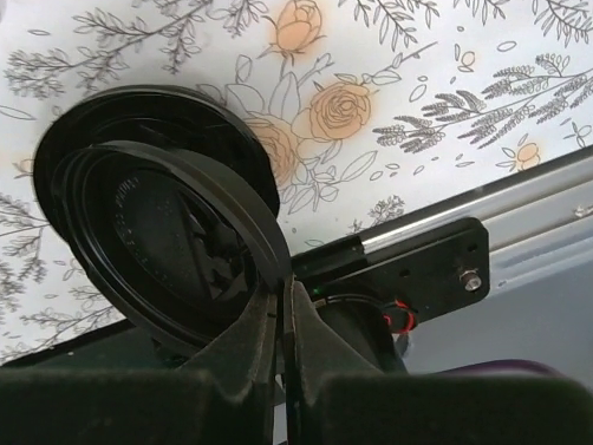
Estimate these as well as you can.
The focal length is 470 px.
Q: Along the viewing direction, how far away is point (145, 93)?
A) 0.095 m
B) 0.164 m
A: B)
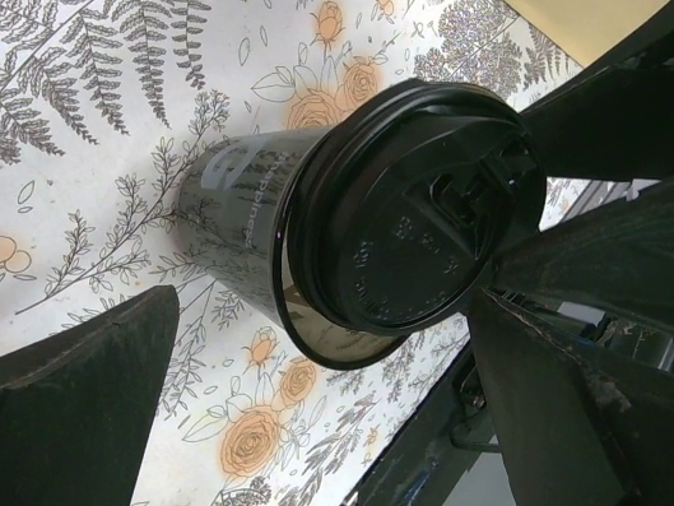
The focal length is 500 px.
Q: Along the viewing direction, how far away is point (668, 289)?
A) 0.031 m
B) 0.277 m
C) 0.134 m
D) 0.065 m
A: C)
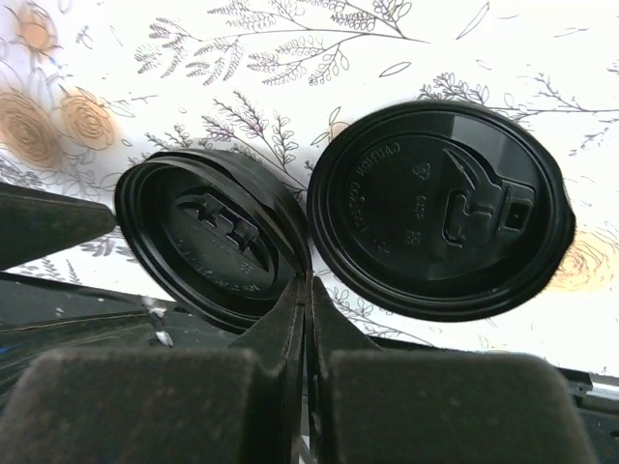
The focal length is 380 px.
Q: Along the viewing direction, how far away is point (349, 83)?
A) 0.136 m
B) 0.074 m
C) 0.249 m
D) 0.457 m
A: A)
